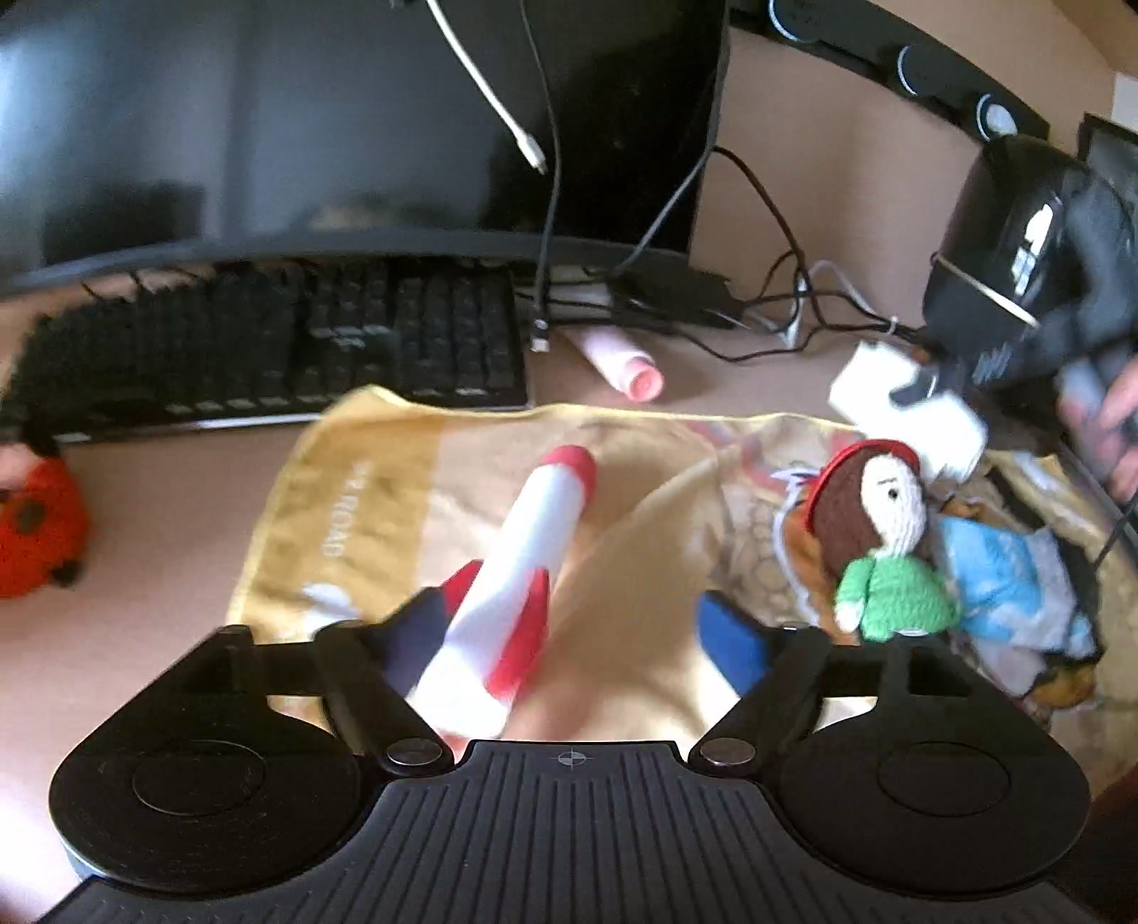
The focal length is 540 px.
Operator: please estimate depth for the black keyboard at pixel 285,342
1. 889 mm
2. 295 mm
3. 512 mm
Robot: 2
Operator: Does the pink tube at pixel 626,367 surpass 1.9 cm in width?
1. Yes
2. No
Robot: 1
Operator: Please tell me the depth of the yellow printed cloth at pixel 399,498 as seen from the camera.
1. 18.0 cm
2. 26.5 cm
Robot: 2
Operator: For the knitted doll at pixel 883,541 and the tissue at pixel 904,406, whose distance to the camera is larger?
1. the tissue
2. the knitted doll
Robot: 1
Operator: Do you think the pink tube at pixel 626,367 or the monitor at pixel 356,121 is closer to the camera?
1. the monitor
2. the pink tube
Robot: 1
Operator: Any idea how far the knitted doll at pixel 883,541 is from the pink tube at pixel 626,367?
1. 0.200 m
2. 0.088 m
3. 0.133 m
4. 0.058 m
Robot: 1
